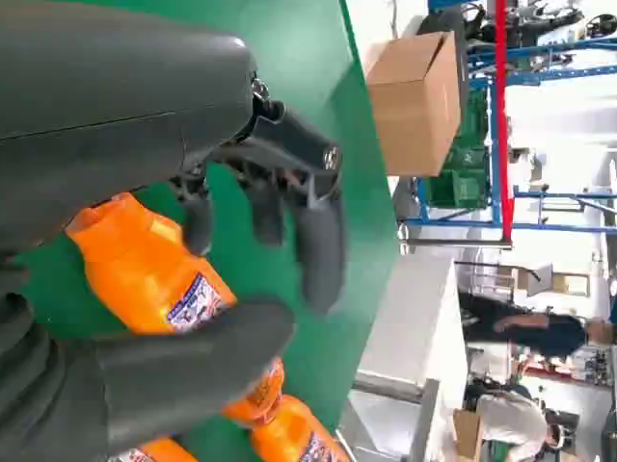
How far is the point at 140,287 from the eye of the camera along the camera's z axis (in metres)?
0.29

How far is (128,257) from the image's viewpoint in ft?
0.95

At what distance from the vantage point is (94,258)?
11.25 inches

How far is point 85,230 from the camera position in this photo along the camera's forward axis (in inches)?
10.89

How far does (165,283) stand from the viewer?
30.4 cm

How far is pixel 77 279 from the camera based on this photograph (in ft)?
1.05
